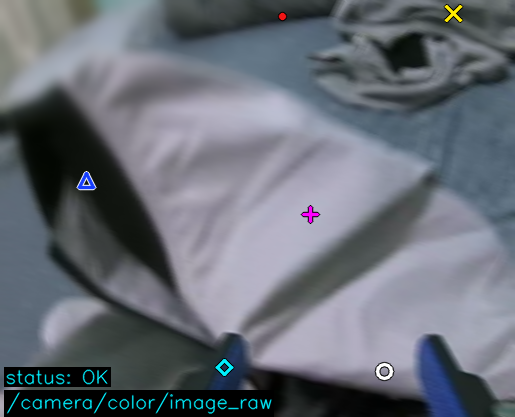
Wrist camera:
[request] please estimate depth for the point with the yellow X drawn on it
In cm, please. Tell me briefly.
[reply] Its depth is about 46 centimeters.
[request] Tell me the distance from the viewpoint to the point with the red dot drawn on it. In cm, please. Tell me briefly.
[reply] That's 86 centimeters.
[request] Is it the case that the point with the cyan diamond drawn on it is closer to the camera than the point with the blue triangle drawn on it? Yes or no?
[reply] yes
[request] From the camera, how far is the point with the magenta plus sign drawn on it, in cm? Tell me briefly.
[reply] Somewhere near 18 centimeters.
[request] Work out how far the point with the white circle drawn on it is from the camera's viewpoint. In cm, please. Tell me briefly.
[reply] The depth is 16 centimeters.
